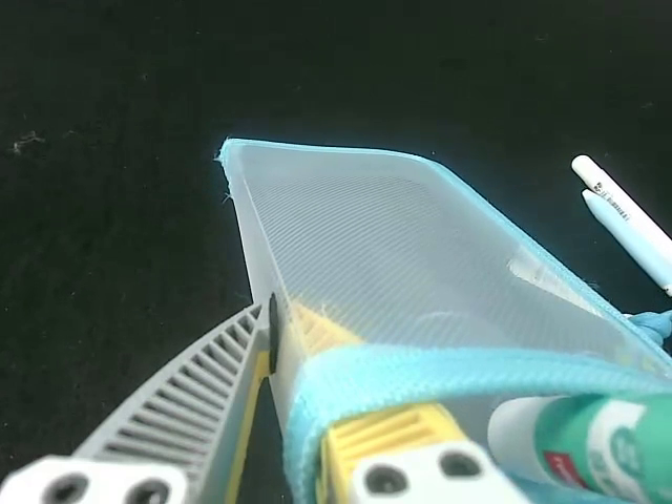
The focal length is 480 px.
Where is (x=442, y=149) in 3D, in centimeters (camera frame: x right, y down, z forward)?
(7.9, -6.4, 32.0)

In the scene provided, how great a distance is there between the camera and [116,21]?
1.203ft

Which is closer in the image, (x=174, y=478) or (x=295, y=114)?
(x=174, y=478)

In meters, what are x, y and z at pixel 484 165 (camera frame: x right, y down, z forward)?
(0.106, -0.053, 0.315)

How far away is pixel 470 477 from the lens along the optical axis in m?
0.076

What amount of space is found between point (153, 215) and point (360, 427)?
9.05 inches

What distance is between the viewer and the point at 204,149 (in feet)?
1.025

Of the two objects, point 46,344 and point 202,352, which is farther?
point 46,344

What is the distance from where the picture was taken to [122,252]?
27.4 cm

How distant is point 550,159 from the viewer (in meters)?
0.320

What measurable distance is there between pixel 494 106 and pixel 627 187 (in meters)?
0.102

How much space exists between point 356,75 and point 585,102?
0.546ft

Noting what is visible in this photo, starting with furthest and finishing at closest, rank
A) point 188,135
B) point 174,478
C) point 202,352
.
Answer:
point 188,135 > point 202,352 > point 174,478

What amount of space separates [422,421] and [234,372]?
1.70 inches

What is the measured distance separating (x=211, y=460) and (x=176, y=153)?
10.09 inches

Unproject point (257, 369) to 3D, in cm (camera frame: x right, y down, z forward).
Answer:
(-1.7, 3.1, 12.0)

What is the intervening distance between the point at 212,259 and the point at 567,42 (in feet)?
1.058

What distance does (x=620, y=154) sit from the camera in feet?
1.064

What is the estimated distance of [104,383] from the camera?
239mm

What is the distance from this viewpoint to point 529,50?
37.0 centimetres

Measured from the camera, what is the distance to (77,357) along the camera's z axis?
245mm

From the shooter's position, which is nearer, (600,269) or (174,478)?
(174,478)

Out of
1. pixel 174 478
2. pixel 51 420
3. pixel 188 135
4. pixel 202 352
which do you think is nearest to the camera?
pixel 174 478
